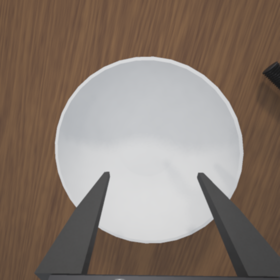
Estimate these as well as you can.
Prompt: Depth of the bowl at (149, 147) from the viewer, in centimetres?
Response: Approx. 19.9 cm.

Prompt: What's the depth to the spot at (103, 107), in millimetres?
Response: Approx. 185 mm.

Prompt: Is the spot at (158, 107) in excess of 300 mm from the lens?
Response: No.

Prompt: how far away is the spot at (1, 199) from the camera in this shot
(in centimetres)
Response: Approx. 24.5 cm.

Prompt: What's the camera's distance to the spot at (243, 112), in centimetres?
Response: Approx. 18.3 cm.

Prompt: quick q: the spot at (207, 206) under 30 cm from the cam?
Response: Yes.

